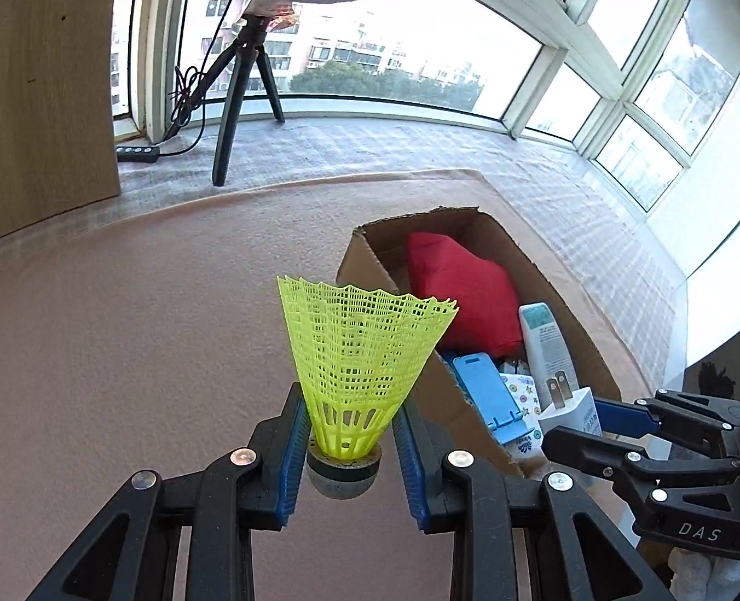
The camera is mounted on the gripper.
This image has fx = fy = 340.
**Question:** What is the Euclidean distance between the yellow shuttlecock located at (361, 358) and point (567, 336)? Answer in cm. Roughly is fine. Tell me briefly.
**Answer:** Estimated: 28 cm.

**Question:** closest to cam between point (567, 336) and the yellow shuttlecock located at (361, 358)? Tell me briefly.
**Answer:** The yellow shuttlecock located at (361, 358) is in front.

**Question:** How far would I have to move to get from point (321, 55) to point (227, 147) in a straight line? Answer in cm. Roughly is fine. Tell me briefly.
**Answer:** The distance is about 29 cm.

